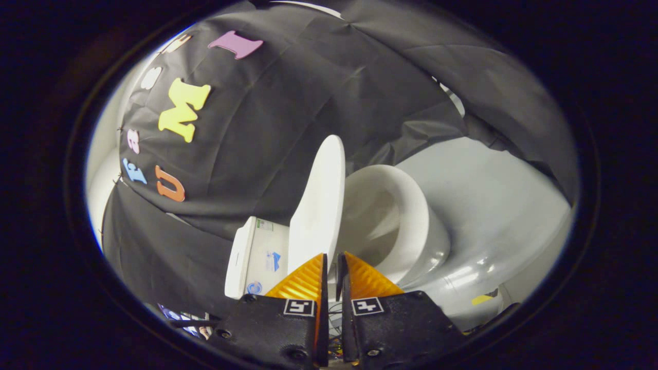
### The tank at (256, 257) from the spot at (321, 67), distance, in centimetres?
~98 centimetres

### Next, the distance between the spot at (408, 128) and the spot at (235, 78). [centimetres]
~106 centimetres

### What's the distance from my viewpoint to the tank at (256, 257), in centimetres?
~46 centimetres

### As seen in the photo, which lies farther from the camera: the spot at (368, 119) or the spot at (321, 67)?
The spot at (368, 119)

